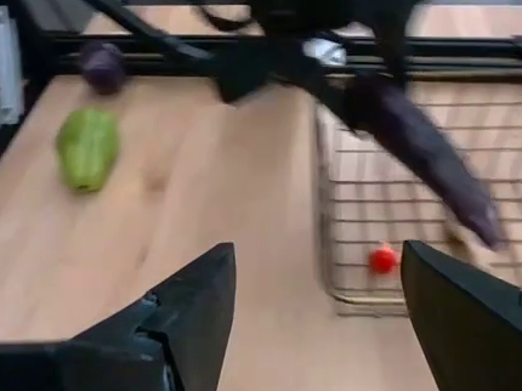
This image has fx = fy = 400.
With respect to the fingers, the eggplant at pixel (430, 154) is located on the right.
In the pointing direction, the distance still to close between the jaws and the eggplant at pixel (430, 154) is 162mm.
